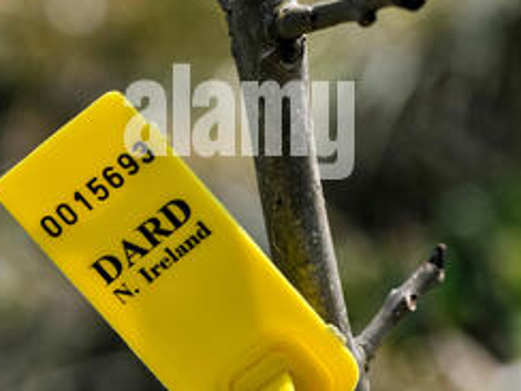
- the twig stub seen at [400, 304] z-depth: 25.2 cm
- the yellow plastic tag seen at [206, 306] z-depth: 22.6 cm
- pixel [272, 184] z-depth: 23.6 cm
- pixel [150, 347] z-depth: 22.6 cm
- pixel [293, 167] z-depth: 23.4 cm
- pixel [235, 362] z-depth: 22.6 cm
